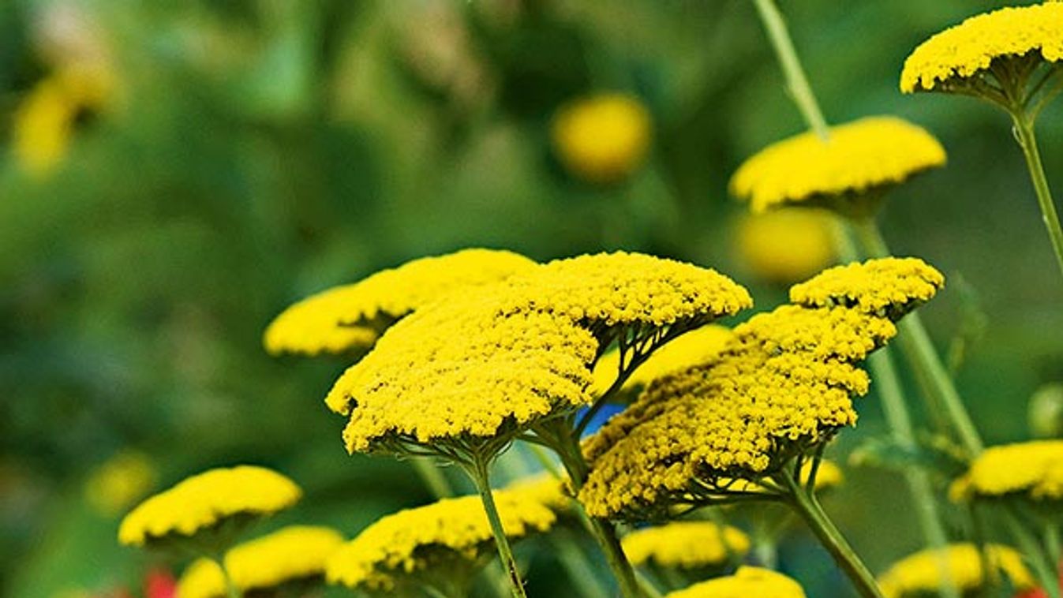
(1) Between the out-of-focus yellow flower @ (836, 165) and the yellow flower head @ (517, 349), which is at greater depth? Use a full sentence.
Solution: Of the pair the out-of-focus yellow flower @ (836, 165) and the yellow flower head @ (517, 349), the one farther out is the out-of-focus yellow flower.
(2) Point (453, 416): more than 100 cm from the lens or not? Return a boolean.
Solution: false
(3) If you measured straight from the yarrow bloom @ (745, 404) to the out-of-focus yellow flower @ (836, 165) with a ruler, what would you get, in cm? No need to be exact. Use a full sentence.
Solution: The real-world distance between the yarrow bloom @ (745, 404) and the out-of-focus yellow flower @ (836, 165) is approximately 20 cm.
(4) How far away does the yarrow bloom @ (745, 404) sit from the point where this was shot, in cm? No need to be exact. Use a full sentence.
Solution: From where the picture was taken, the yarrow bloom @ (745, 404) is about 78 cm away.
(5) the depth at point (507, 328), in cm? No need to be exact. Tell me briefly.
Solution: The depth of point (507, 328) is 79 cm.
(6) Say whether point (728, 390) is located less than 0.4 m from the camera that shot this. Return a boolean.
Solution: false
